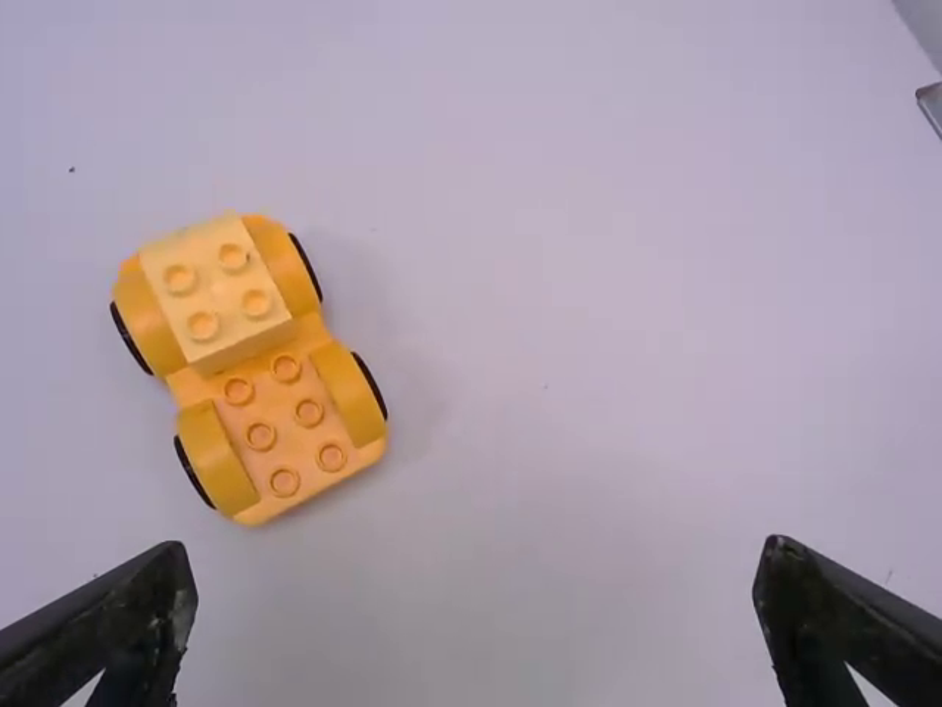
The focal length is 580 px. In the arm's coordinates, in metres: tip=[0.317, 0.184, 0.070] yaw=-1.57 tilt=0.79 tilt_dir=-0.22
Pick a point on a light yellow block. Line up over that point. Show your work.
Light yellow block: pixel (221, 301)
Where the gripper would land: (407, 559)
Gap right in the picture ≈ -0.061 m
Gap up in the picture ≈ 0.072 m
Picture right, in the arm's axes = (cos(yaw), sin(yaw)) = (cos(-1.57), sin(-1.57)) = (0.001, -1.000)
Picture up, in the arm's axes = (-sin(yaw), cos(yaw)) = (1.000, 0.001)
Move = gap right * picture right + gap up * picture up = -0.061 * (0.001, -1.000) + 0.072 * (1.000, 0.001) = (0.072, 0.061) m
Target = tip + move = (0.317, 0.184) + (0.072, 0.061) = (0.389, 0.245) m
Distance to move = sqrt(0.072^2 + 0.061^2) = 0.094 m
Already lined up (within 0.02 m)? 0.094 >= 0.02, so no
